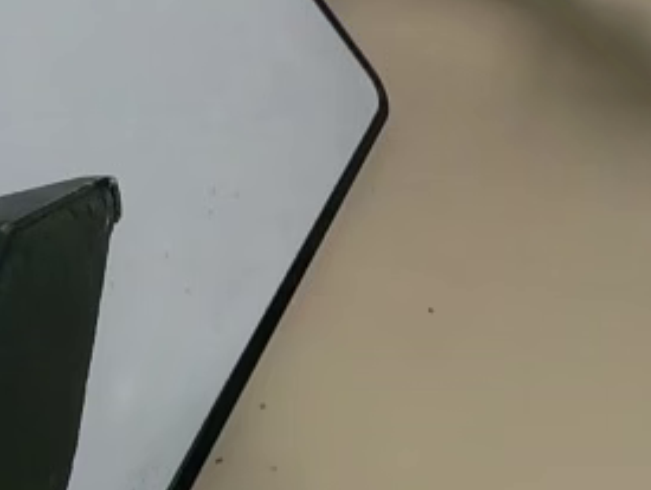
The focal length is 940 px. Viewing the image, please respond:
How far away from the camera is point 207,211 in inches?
9.46

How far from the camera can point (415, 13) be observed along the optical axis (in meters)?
0.41

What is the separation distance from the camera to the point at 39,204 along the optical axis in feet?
0.28

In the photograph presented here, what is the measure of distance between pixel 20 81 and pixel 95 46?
0.091 feet

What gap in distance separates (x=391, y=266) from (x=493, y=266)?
0.112 feet

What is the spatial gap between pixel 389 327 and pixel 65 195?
0.590 feet

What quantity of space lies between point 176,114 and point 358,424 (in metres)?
0.09

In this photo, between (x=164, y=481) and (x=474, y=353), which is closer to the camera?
(x=164, y=481)

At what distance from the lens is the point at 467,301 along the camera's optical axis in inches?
10.95

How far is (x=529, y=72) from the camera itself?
396 millimetres

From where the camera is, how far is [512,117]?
364 mm

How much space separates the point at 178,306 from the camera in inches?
8.76

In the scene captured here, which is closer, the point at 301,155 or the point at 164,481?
the point at 164,481

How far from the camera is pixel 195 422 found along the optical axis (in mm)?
217

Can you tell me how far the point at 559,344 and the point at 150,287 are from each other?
0.12m

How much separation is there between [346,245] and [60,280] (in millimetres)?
201

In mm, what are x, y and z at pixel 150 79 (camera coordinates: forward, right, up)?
(237, -44, 42)

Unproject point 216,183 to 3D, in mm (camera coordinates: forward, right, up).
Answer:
(246, -28, 16)

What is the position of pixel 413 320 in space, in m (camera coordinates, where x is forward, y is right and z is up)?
(0.267, 0.025, -0.021)

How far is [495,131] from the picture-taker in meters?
0.35
